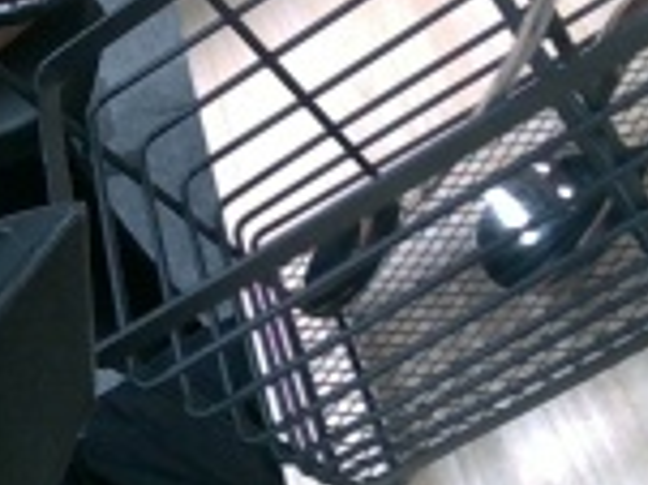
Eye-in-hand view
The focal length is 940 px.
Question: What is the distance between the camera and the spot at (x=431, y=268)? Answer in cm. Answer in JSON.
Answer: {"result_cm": 27.7}

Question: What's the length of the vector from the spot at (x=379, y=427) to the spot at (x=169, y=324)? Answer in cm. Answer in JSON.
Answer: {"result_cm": 10.7}

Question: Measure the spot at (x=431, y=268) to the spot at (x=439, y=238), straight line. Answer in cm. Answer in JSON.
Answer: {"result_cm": 0.9}

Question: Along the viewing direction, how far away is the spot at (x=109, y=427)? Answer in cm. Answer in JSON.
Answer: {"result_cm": 43.4}

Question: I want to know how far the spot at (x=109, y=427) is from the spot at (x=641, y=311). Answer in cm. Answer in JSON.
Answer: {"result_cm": 27.9}

